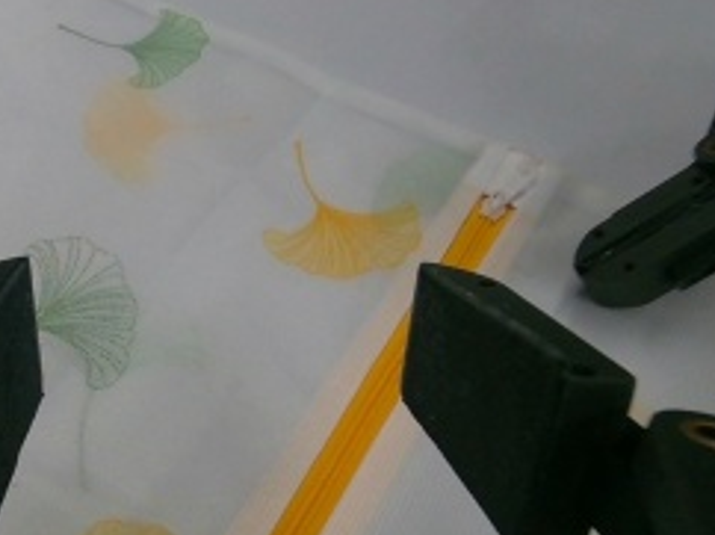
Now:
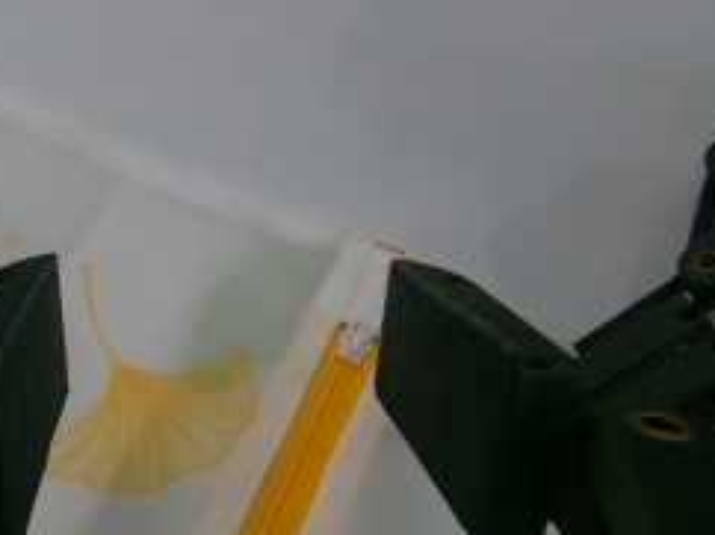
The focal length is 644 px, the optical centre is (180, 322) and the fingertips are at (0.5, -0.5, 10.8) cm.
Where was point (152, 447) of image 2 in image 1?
[346, 253]
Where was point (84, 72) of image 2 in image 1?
[291, 24]
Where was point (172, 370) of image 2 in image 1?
[360, 212]
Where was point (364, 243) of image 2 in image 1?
[501, 148]
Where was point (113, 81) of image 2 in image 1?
[313, 32]
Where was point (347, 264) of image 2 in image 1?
[487, 160]
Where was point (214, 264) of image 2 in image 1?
[388, 152]
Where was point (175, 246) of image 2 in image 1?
[360, 139]
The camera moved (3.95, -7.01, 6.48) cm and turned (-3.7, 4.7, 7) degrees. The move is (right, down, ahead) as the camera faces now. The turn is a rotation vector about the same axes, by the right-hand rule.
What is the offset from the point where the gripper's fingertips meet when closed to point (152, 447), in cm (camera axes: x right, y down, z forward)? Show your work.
Same point in image 1: (346, 253)
Lens distortion: small
Without the rotation = (346, 253) rotated by (3.7, -4.7, -7) degrees = (280, 196)
Shift in y = 196 - 447 = -251 px
Pixels from centre = 196 - 322 = -126 px
Depth = (focal length × move down - pixels from centre × move ahead) / shift = (644 × (-7.01) - (-126) × 6.48) / (-251) = (-4514.44 - (-816.48)) / (-251) = -3697.96 / (-251) = 14.7 cm
Right of the camera = (x - centre x) × depth / focal length = (152 - 180) × 14.7 / 644 = -0.6 cm
Down from the camera = (y - centre y) × depth / focal length = (447 - 322) × 14.7 / 644 = 2.9 cm
Offset = (right, down, depth) - fingertips = (-0.6, 2.9, 14.7) - (0.5, -0.5, 10.8) = (-1.1, 3.4, 3.9) cm
Between the fingers? no
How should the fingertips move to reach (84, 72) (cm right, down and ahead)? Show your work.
Same point in image 1: (291, 24)
Lens distortion: small
Without the rotation = (291, 24) rotated by (3.7, -4.7, -7) degrees = (200, -34)
Shift in x = 200 - 84 = 116 px
Pixels from centre = 200 - 180 = 20 px
Depth = (focal length × move right - pixels from centre × move ahead) / shift = (644 × 3.95 - 20 × 6.48) / 116 = (2543.8 - 129.6) / 116 = 2414.2 / 116 = 20.8 cm
Right of the camera = (x - centre x) × depth / focal length = (84 - 180) × 20.8 / 644 = -3.1 cm
Down from the camera = (y - centre y) × depth / focal length = (72 - 322) × 20.8 / 644 = -8.1 cm
Offset = (right, down, depth) - fingertips = (-3.1, -8.1, 20.8) - (0.5, -0.5, 10.8) = (-3.6, -7.6, 10.0) cm
Between the fingers? no
